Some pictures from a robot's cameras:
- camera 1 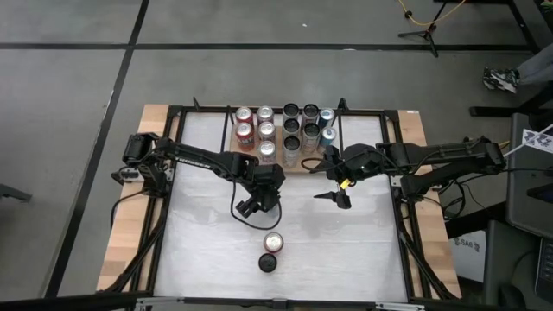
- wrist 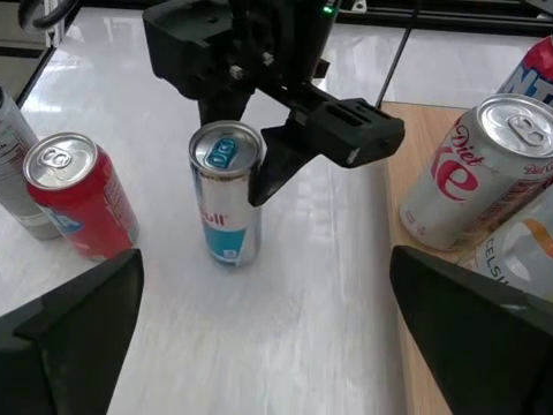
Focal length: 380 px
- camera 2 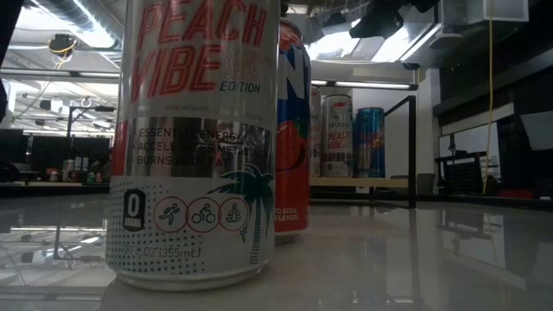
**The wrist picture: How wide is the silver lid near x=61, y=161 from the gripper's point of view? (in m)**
About 0.050 metres, judging by the image.

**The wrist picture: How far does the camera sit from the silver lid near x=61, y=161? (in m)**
The camera is 0.270 metres from the silver lid near x=61, y=161.

